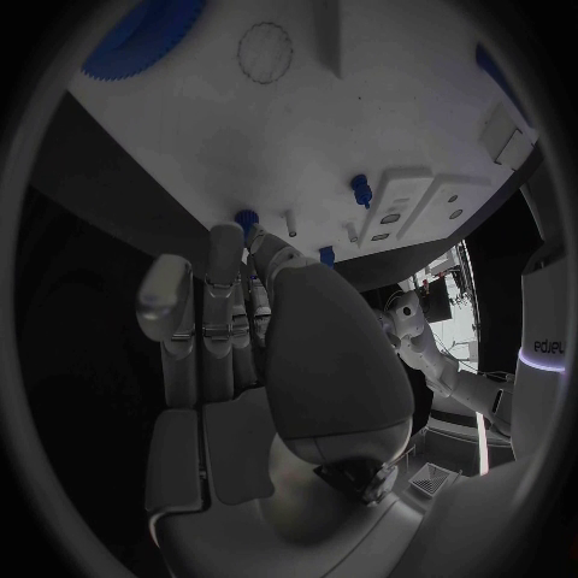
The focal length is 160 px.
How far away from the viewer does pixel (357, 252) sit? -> Looks like 0.25m.
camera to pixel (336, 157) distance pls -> 0.09m from the camera.
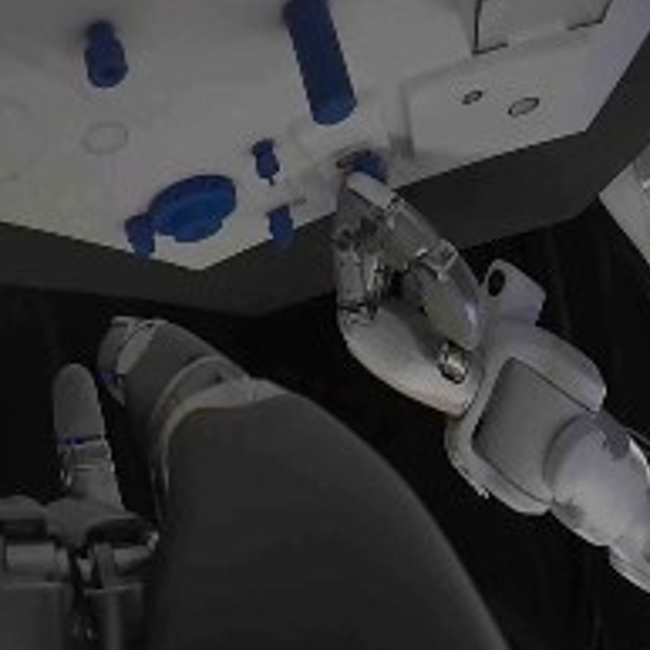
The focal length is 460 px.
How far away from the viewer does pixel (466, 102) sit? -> Looks like 0.28m.
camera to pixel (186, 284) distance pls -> 0.53m from the camera.
